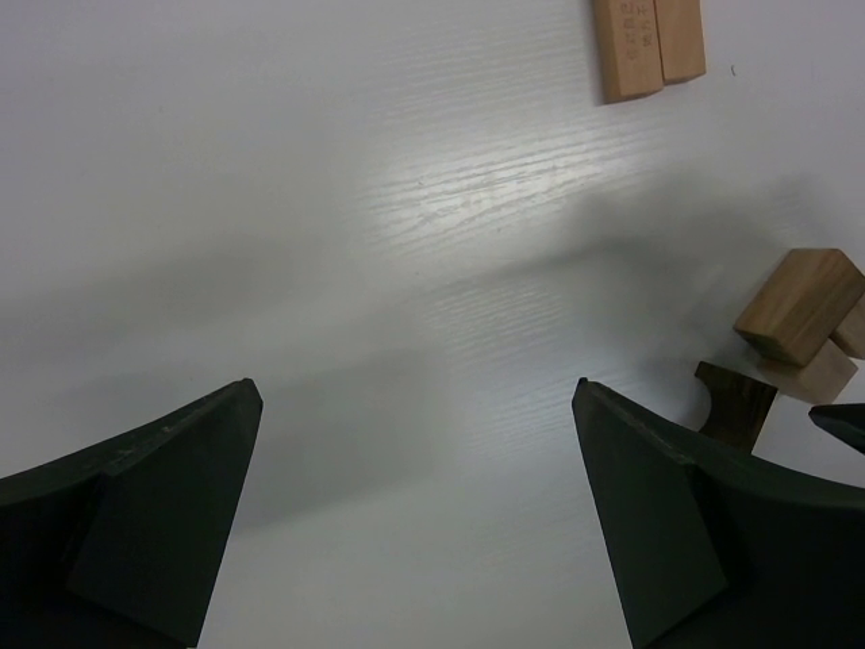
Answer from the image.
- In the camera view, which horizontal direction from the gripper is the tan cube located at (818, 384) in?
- Right
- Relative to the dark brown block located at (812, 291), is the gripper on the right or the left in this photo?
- Left
